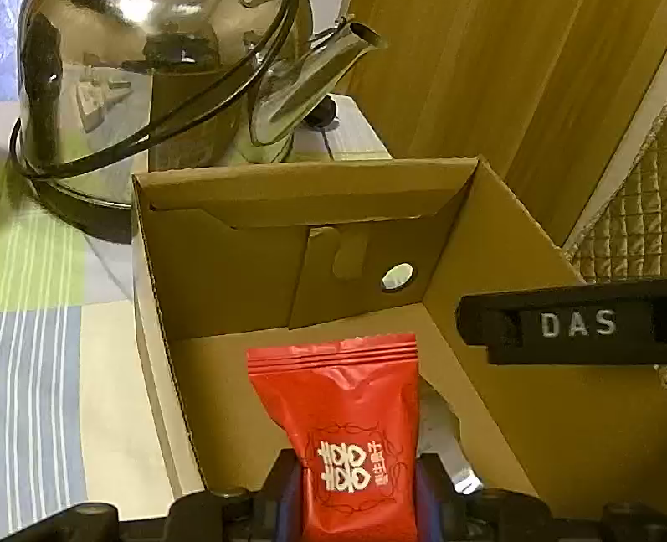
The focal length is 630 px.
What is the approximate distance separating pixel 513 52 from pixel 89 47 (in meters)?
0.525

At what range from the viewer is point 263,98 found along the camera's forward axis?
405 mm

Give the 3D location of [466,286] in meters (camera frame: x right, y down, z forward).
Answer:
(0.088, 0.010, 0.410)

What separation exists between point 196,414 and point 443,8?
51.3 cm

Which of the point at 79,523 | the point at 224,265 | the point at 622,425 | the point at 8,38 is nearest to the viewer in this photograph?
the point at 79,523

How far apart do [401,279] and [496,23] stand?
1.334 feet

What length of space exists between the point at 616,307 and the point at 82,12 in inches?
14.35

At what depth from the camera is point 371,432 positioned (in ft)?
0.497

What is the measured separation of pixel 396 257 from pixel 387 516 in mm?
284

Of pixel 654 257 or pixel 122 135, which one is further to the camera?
pixel 654 257

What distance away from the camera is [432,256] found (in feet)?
1.401

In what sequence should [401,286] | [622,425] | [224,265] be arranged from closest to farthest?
1. [622,425]
2. [224,265]
3. [401,286]

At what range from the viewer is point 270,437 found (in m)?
0.354

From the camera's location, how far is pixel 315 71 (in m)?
0.376

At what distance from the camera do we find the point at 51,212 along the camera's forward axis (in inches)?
17.72

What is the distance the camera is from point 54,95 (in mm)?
389

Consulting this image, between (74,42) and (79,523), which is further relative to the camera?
(74,42)

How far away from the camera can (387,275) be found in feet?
1.389

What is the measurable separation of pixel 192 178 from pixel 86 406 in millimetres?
148

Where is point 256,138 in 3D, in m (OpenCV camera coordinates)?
(-0.054, -0.092, 0.426)

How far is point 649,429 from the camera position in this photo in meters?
0.272

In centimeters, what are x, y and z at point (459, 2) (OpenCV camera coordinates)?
(13.6, -29.9, 64.1)

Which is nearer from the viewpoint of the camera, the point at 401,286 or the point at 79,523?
the point at 79,523
